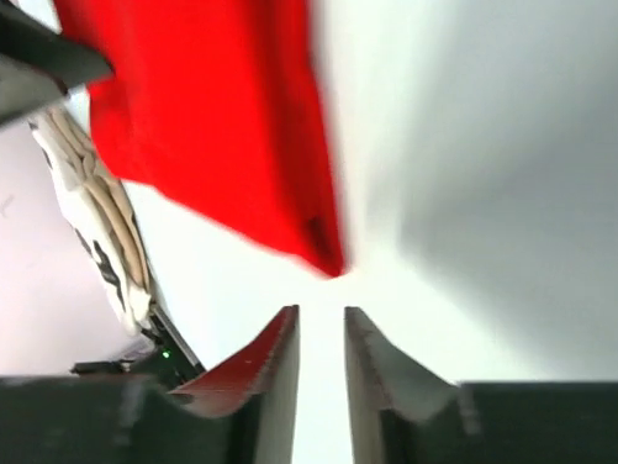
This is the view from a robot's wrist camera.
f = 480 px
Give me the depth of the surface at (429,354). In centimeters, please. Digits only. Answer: 16
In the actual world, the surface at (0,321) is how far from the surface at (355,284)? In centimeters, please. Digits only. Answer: 88
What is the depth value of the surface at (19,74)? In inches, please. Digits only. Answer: 11
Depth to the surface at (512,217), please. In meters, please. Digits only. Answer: 0.11
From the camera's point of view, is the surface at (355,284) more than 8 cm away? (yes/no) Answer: yes
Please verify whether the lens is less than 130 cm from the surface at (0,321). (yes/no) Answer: yes
